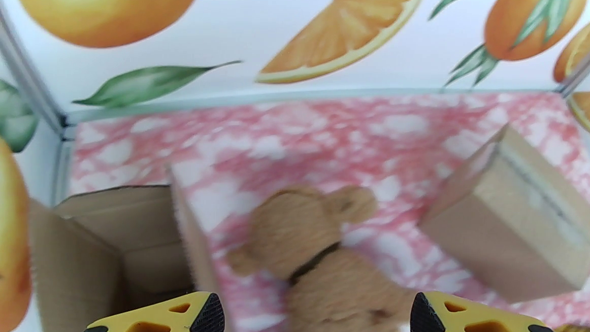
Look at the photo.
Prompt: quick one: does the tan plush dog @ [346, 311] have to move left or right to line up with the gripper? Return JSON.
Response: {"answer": "left"}

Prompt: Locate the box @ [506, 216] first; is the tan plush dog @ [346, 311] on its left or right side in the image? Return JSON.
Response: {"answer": "left"}

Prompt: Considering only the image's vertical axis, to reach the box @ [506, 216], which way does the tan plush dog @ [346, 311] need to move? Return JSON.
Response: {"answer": "up"}

